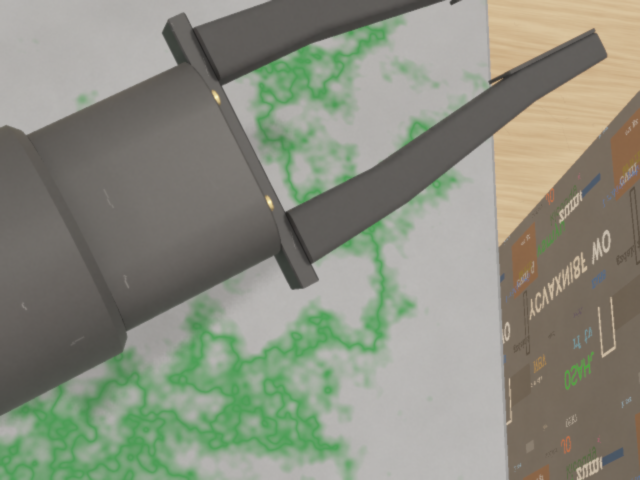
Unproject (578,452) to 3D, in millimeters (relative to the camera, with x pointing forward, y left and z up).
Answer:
(865, -189, -155)

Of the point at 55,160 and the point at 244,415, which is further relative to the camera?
the point at 244,415

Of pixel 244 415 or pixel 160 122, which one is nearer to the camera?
pixel 160 122

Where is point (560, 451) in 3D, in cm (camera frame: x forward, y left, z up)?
(89.8, -18.3, -16.1)

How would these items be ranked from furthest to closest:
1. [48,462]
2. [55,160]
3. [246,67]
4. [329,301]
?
1. [329,301]
2. [48,462]
3. [246,67]
4. [55,160]

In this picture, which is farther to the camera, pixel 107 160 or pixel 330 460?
pixel 330 460

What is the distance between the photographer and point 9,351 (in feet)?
1.015

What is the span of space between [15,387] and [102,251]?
0.043 metres

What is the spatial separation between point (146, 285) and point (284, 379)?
7.39 inches

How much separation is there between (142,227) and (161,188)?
0.012m

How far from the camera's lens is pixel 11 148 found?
0.318 m

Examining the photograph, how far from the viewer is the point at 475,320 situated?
1.770 feet

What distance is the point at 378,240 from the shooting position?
54.5 centimetres

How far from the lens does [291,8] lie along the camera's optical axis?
354mm

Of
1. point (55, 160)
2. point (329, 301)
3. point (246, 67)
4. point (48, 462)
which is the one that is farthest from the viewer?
point (329, 301)

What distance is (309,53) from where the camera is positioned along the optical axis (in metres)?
0.577

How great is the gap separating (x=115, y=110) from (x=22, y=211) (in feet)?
0.147

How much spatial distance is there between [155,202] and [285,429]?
195 mm

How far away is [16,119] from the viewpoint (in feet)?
1.743

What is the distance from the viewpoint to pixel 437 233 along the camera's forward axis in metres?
0.553

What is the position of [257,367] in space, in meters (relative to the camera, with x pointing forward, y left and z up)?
(0.510, 0.027, -0.055)

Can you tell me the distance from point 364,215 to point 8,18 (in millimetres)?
269

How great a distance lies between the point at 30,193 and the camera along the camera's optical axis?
309 mm
